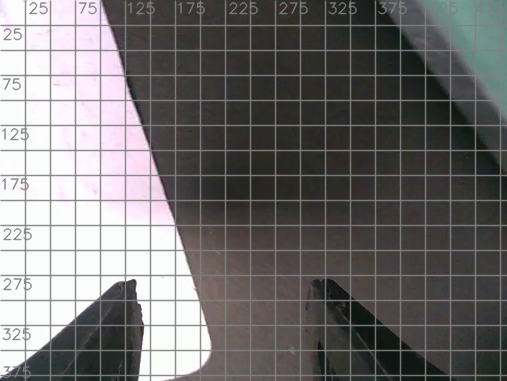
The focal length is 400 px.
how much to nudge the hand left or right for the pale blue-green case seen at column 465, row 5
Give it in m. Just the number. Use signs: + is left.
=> -0.071
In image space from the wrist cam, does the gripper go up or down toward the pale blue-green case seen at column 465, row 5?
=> up
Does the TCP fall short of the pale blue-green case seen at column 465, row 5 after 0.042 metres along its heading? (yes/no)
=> Yes.
